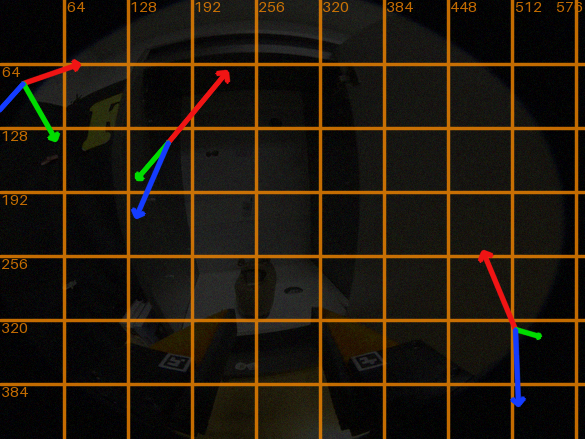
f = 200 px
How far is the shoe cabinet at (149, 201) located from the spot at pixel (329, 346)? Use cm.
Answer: ~32.8 cm
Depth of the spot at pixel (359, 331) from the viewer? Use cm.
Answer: ~9.8 cm
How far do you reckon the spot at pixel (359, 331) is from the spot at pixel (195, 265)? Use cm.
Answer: ~50.2 cm
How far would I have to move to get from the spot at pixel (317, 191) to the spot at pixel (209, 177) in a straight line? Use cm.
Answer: ~28.0 cm
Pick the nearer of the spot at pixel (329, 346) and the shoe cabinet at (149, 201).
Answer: the spot at pixel (329, 346)
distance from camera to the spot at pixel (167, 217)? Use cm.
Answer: ~33.5 cm
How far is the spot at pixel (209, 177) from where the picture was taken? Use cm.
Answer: ~47.7 cm
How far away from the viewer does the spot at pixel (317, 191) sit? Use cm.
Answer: ~49.8 cm
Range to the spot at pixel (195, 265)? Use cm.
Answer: ~49.0 cm
